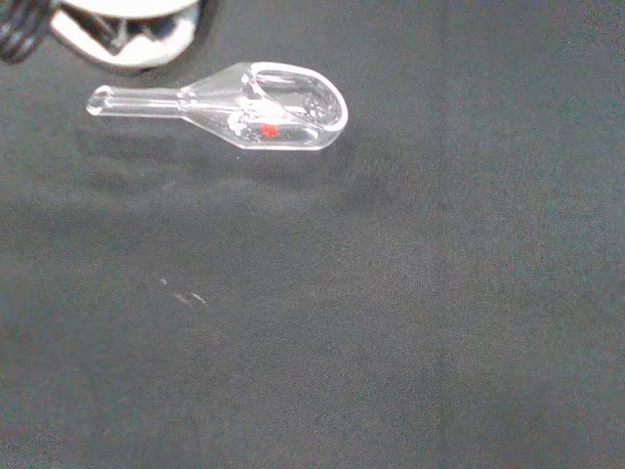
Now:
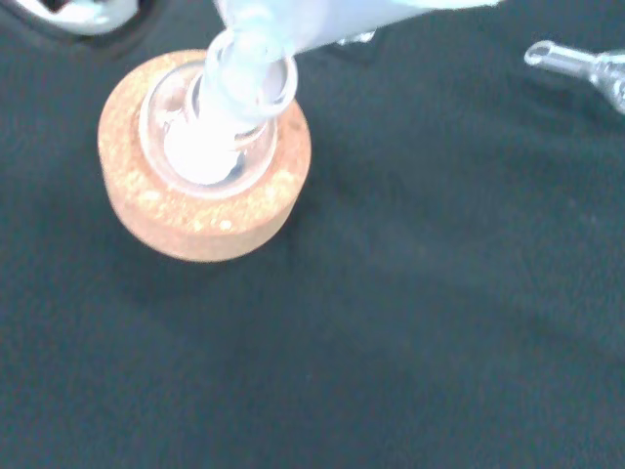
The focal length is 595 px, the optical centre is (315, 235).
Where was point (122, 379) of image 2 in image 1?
out of view
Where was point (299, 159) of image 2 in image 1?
out of view
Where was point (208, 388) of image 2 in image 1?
out of view
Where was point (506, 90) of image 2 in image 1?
[72, 152]
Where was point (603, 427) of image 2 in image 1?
out of view
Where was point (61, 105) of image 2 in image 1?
out of view
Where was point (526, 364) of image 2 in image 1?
out of view
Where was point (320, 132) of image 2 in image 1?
out of view
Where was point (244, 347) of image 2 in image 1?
out of view
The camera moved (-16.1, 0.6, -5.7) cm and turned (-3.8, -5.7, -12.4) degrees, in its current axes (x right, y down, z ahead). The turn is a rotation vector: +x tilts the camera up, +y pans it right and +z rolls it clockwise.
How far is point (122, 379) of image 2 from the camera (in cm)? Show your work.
Same point in image 1: out of view, so can't triangulate
Depth ≈ 21.4 cm
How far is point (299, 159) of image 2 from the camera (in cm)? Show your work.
Same point in image 1: out of view, so can't triangulate
Depth ≈ 23.0 cm
